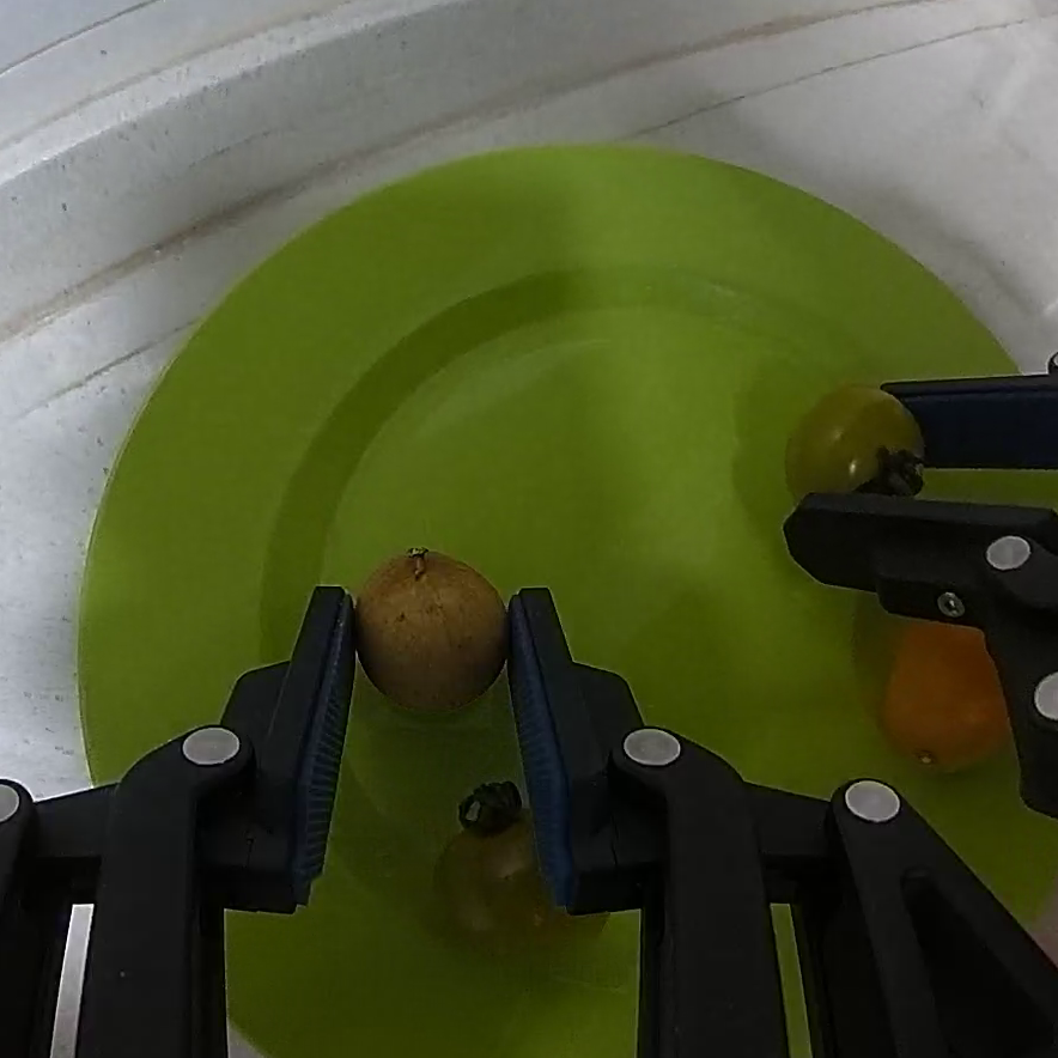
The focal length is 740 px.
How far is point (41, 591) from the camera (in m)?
0.14
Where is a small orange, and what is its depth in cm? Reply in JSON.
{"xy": [940, 715], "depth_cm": 10.0}
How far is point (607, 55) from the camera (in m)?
0.21
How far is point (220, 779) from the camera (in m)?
0.07
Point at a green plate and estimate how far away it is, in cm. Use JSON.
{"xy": [547, 369], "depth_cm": 15.9}
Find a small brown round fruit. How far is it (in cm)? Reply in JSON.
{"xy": [427, 612], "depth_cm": 11.1}
